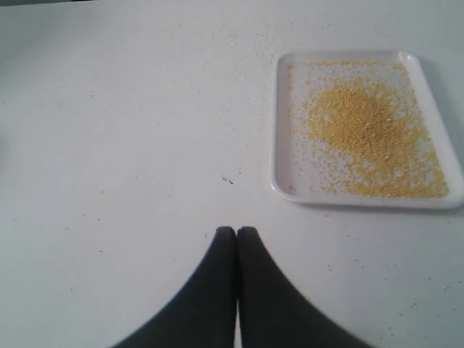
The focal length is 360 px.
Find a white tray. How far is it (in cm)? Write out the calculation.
Position in the image: (286, 145)
Endpoints: (274, 125), (446, 131)
Size in the image = sqrt((446 - 274)^2 + (131 - 125)^2) = 172 px
Physical size ≈ 19.4 cm
Depth = focal length * physical size / size in the image = 360 * 19.4 / 172 = 40.6 cm
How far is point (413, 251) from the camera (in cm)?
32.7
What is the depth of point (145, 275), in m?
0.33
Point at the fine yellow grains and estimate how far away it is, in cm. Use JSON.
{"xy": [362, 123], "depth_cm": 42.7}
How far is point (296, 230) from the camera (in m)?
0.35
